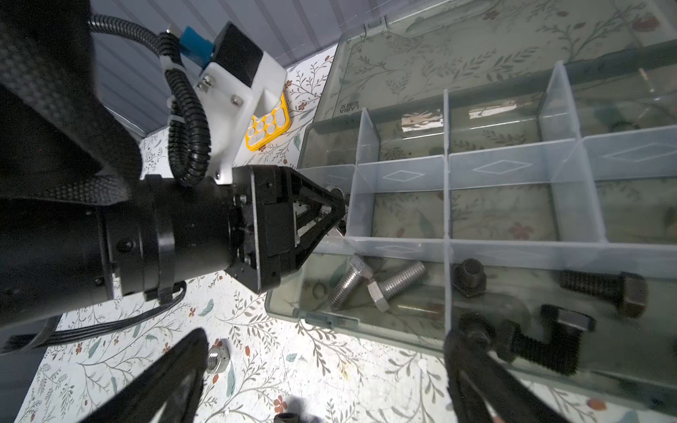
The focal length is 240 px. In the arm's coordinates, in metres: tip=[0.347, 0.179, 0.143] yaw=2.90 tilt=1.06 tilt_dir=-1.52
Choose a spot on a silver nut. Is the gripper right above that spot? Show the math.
Silver nut: at (219, 359)
Where the gripper would land: (381, 344)
Gap right in the picture ≈ -0.189 m
Gap up in the picture ≈ -0.011 m
Picture right, in the arm's axes = (cos(yaw), sin(yaw)) = (cos(2.90), sin(2.90)) = (-0.971, 0.239)
Picture up, in the arm's axes = (-sin(yaw), cos(yaw)) = (-0.239, -0.971)
Move = gap right × picture right + gap up × picture up = -0.189 × (-0.971, 0.239) + (-0.011) × (-0.239, -0.971) = (0.186, -0.034) m
Goal = tip + move = (0.347, 0.179) + (0.186, -0.034) = (0.533, 0.145) m
Distance to move = √(0.186² + (-0.034)²) = 0.189 m
Lined up (within 0.02 m)? 0.189 ≥ 0.02, so no
